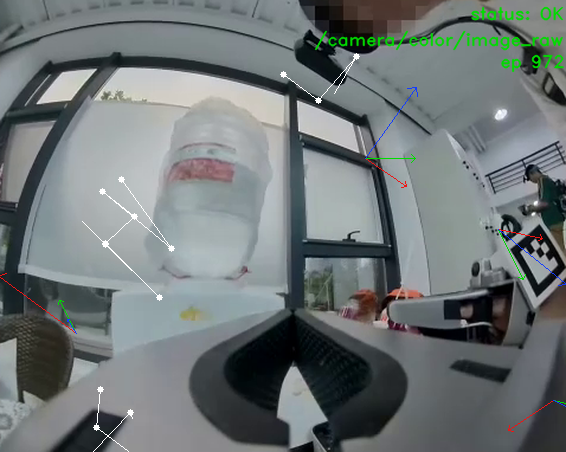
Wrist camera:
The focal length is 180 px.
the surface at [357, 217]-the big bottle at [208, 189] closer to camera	The big bottle at [208, 189].
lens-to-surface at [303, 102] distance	5.1 feet.
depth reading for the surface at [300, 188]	3.7 feet.
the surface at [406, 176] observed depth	4.2 feet.
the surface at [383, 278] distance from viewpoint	4.4 feet.
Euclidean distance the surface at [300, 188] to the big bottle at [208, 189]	2.7 feet.
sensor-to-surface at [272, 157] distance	4.0 feet.
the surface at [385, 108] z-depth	4.9 feet.
